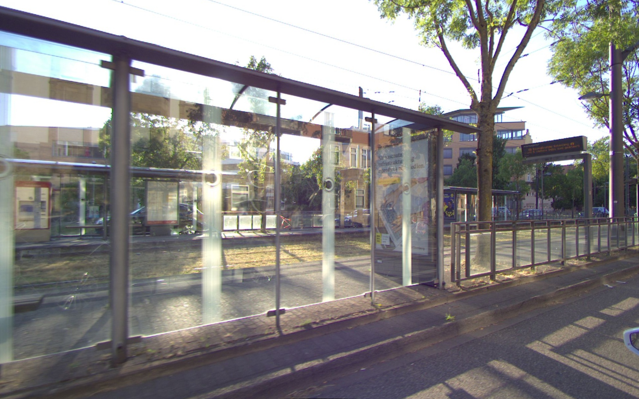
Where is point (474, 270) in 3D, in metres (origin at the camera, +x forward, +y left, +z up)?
(5.67, -2.64, -1.15)

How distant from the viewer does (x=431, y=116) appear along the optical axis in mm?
4508

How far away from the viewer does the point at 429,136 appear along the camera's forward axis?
15.9 feet

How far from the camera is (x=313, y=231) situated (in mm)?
14639

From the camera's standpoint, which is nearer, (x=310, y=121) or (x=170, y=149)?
(x=310, y=121)

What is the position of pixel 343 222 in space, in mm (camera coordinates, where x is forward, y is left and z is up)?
(22193, -1465, -1347)

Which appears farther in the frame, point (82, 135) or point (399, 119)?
point (82, 135)

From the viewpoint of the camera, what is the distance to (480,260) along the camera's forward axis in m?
6.36

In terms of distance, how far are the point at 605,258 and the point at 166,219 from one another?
1491 cm

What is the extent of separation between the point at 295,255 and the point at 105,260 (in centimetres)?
492

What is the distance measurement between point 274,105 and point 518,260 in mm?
6425

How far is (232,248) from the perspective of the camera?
11.0 metres

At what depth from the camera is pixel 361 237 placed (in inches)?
573

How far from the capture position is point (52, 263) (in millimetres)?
8126

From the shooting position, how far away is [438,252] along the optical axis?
485 cm

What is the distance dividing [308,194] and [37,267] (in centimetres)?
3652

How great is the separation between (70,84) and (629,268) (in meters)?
11.3

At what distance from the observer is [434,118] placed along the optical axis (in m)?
4.53

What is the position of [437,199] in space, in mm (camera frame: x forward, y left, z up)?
(4843, -1710, 42)

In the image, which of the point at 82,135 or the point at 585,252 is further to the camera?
the point at 82,135

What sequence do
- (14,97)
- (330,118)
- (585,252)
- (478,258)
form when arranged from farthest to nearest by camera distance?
(585,252)
(478,258)
(330,118)
(14,97)

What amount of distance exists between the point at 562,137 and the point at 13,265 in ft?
49.2

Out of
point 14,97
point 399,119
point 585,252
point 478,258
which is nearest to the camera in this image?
point 14,97
